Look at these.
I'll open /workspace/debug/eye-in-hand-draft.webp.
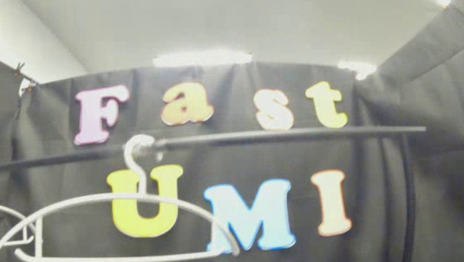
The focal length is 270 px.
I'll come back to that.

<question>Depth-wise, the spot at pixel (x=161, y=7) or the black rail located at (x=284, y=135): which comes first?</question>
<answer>the black rail located at (x=284, y=135)</answer>
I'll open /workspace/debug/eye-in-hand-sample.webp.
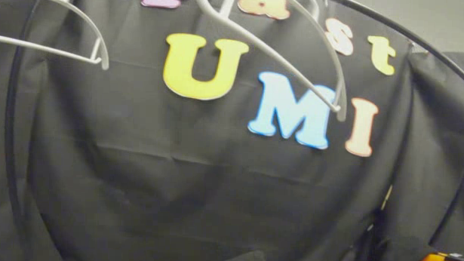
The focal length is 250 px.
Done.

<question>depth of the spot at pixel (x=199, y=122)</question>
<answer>about 91.2 cm</answer>
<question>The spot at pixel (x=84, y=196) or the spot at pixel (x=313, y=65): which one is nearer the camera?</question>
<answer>the spot at pixel (x=84, y=196)</answer>
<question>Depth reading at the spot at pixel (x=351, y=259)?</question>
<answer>about 87.9 cm</answer>
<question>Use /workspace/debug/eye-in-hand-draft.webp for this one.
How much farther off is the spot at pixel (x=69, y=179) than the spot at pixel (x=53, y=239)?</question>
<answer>about 17.2 cm</answer>
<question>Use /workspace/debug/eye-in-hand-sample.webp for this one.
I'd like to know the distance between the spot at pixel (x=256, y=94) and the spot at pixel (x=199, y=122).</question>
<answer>about 25.2 cm</answer>
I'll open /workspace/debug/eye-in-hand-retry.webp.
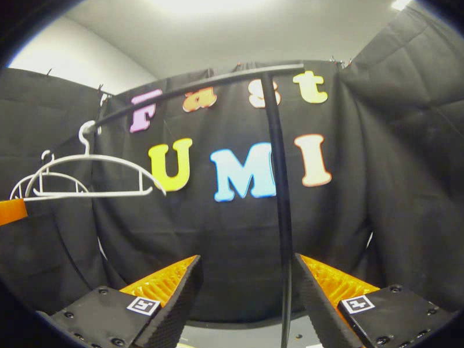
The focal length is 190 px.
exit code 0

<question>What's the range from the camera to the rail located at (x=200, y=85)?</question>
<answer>about 25.8 cm</answer>
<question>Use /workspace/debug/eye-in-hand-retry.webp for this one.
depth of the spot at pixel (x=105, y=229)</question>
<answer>about 93.0 cm</answer>
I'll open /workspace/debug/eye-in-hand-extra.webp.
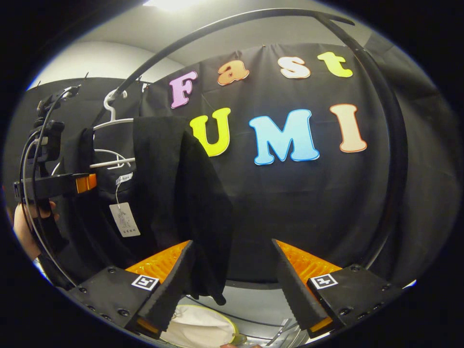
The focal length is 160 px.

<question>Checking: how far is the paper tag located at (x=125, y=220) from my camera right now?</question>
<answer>about 26.9 cm</answer>
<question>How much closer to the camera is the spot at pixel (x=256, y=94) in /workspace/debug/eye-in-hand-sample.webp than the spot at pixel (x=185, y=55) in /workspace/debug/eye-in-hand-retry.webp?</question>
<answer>135.5 cm</answer>
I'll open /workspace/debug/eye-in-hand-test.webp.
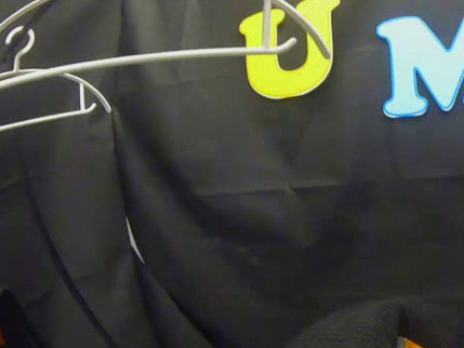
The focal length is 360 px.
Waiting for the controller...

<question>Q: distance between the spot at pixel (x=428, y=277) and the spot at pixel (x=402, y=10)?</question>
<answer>about 79.0 cm</answer>
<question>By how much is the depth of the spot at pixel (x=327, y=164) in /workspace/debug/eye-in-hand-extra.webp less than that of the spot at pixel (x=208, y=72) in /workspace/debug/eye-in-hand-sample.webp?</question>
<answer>30.3 cm</answer>
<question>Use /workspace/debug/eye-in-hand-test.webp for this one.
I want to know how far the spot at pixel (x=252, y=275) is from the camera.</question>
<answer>about 97.7 cm</answer>
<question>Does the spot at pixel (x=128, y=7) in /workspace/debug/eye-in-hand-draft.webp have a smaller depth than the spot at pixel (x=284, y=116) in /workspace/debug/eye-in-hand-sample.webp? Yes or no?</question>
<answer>no</answer>
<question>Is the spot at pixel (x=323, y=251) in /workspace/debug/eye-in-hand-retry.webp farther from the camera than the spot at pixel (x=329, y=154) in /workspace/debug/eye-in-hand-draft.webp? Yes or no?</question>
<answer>no</answer>
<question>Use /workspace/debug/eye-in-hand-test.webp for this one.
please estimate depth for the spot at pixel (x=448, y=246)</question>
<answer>about 68.9 cm</answer>
